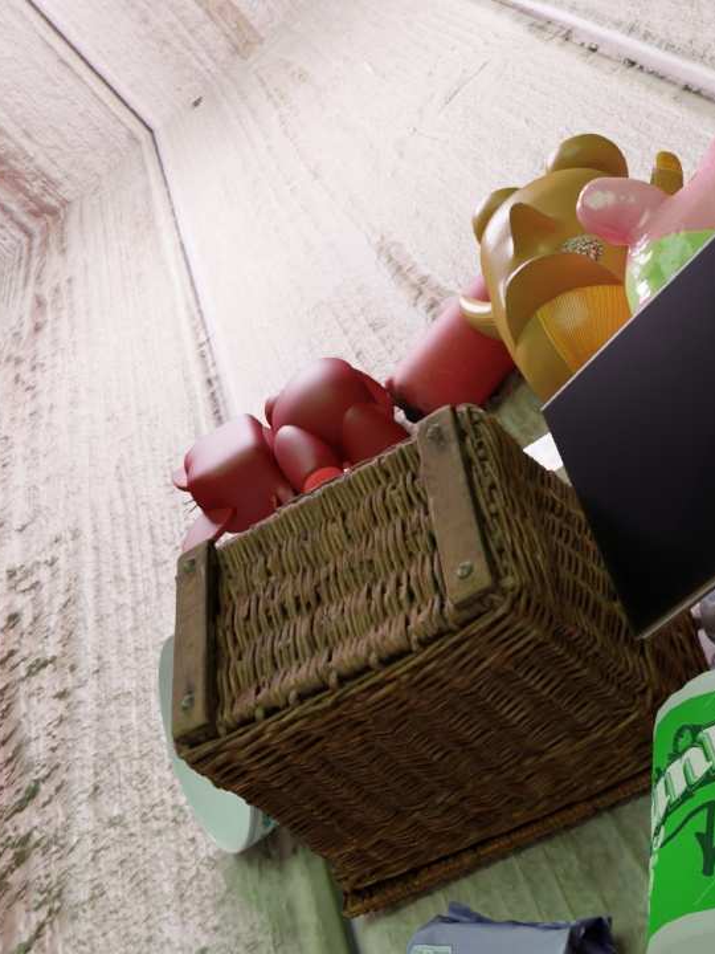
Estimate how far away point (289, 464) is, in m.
0.931
